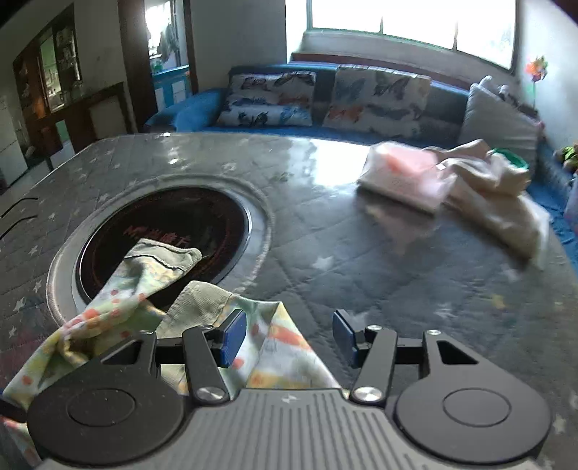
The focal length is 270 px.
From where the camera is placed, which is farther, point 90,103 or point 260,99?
point 90,103

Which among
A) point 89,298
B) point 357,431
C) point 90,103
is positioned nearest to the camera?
point 357,431

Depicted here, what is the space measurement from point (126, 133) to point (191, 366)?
3103 millimetres

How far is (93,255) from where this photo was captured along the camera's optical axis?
28.5 centimetres

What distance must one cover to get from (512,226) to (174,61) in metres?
4.358

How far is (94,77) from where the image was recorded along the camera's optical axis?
1.866 meters

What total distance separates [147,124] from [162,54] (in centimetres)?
266.6

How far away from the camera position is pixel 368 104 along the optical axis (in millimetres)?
1423

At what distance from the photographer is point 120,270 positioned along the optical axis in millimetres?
247

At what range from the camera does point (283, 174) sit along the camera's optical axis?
1.309ft

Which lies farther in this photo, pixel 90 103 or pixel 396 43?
pixel 90 103

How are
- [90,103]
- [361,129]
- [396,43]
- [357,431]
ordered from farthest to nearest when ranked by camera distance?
[90,103]
[396,43]
[361,129]
[357,431]

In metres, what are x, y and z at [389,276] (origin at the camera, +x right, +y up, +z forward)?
(0.098, -0.024, 0.249)

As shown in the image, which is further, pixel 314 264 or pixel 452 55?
pixel 452 55

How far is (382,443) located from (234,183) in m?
0.384

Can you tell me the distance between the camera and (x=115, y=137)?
2.115 feet

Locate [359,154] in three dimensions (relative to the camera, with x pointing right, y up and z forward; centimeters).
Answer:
(12.7, 17.3, 45.2)

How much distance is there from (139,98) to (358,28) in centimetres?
224.1

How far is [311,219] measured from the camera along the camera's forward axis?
315 mm

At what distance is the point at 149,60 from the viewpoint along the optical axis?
1.958 metres

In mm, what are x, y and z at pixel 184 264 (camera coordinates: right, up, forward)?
(-105, -14, 257)

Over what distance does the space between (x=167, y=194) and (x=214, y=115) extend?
1482mm

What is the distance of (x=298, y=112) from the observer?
1511mm
